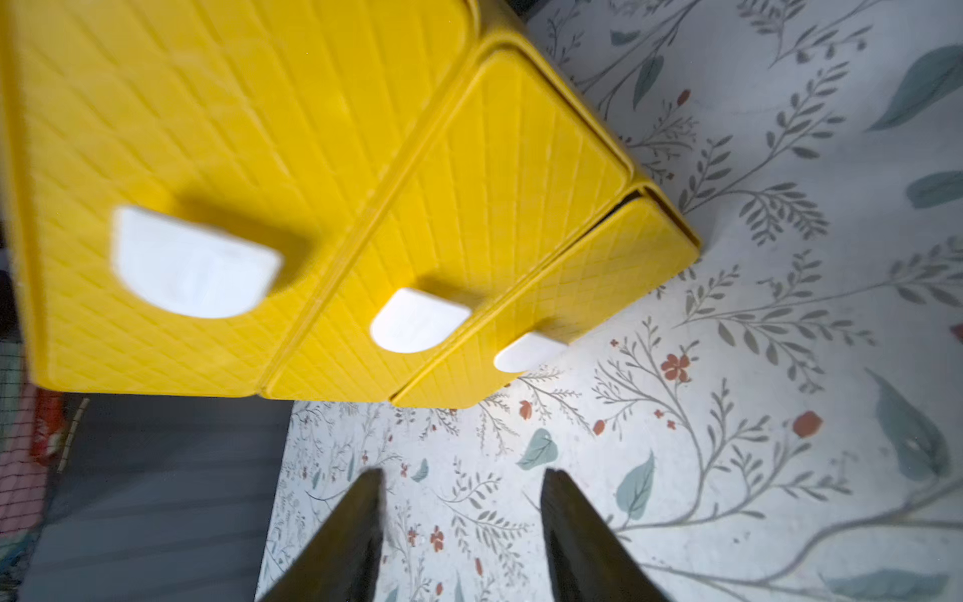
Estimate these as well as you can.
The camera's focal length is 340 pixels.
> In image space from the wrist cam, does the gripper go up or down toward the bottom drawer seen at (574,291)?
Up.
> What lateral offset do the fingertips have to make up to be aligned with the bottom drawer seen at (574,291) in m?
Right by 0.050 m.
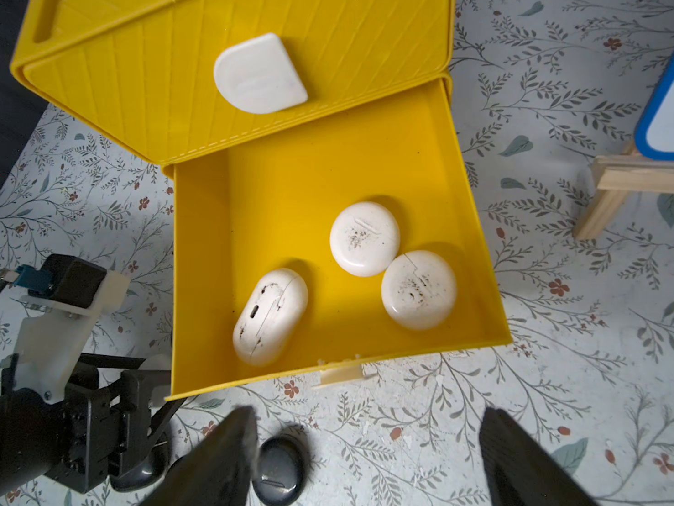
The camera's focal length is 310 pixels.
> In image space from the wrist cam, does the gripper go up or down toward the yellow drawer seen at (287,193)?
Up.
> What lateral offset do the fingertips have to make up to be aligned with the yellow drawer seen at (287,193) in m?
Left by 0.071 m.
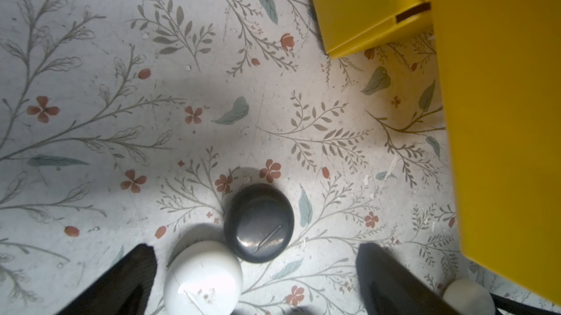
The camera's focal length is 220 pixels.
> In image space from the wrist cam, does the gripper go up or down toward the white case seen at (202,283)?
Down.
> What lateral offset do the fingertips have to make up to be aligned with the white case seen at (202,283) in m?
Left by 0.031 m.
